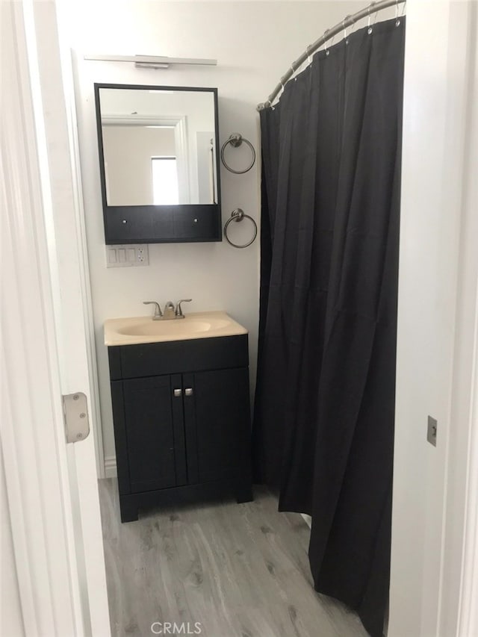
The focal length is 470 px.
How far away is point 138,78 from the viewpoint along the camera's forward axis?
7.42 feet

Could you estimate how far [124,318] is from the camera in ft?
7.95

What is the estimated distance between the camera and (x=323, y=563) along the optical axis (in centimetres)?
160

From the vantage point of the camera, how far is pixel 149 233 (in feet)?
7.55

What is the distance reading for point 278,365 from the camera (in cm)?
212

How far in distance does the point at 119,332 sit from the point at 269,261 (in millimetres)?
813

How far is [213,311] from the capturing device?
8.32ft

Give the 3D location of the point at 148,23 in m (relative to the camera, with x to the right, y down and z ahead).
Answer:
(-0.43, -1.40, 2.22)

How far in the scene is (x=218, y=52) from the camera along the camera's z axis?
7.59 feet

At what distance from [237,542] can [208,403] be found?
595 mm

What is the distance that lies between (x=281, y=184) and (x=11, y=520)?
1.63 meters

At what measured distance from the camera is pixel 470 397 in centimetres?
73

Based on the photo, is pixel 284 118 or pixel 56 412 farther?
pixel 284 118

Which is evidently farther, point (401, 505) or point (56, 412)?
point (401, 505)

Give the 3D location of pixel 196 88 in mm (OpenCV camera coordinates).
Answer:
(-203, -1107, 2260)

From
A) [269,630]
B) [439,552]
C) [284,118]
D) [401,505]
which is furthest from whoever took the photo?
[284,118]

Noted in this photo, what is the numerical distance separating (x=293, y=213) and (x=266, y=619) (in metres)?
1.48

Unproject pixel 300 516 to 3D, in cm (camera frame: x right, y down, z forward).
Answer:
(28, 91, 215)

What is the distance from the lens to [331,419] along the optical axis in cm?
155

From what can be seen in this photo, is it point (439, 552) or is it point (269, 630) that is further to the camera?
point (269, 630)

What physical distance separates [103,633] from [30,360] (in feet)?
1.67

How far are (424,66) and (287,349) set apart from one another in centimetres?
138

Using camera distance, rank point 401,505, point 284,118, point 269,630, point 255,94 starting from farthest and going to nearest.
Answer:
point 255,94
point 284,118
point 269,630
point 401,505
